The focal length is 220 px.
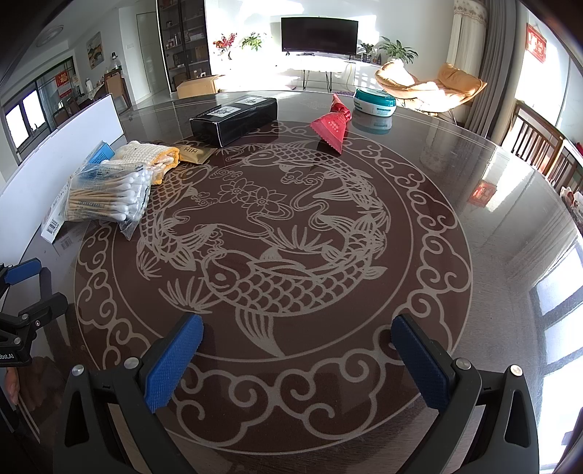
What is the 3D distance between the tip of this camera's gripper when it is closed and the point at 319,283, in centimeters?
2.2

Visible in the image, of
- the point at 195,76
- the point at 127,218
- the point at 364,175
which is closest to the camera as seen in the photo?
the point at 127,218

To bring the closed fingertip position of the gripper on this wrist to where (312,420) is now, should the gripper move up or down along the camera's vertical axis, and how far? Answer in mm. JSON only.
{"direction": "down", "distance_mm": 45}

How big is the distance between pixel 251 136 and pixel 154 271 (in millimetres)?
191

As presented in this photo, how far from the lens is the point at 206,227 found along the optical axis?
0.16 metres

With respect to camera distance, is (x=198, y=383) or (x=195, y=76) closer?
(x=198, y=383)

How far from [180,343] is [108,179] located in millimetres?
173

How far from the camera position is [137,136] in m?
0.29

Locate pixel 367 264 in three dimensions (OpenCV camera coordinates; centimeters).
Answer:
(4.6, 0.9, 13.7)

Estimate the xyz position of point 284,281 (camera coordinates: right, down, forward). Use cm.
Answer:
(-0.7, 1.8, 13.0)

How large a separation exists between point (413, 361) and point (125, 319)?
16.6 centimetres

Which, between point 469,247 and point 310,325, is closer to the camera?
point 310,325

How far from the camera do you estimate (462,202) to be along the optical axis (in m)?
0.18

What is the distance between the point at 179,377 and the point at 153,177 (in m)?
0.16

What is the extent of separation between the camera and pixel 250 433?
80 mm

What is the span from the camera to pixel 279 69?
1979 mm

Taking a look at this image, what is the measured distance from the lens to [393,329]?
4.13 inches

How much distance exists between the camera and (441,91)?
100.6cm

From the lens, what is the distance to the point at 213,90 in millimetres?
2056

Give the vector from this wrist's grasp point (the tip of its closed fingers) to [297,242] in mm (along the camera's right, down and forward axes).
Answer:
(0, -42, 18)

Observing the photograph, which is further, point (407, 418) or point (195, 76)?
point (195, 76)

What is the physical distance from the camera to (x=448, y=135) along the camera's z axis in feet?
0.94

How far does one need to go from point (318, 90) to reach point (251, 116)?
2391 mm

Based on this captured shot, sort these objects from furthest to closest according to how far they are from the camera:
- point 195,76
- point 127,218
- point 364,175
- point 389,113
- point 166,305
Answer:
point 195,76 > point 389,113 > point 364,175 > point 127,218 > point 166,305

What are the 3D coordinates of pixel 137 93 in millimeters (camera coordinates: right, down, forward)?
(-3001, -2979, 2655)

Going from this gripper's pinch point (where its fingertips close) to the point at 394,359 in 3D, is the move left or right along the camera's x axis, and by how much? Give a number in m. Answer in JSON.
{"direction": "right", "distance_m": 0.052}

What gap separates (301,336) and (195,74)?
3506 millimetres
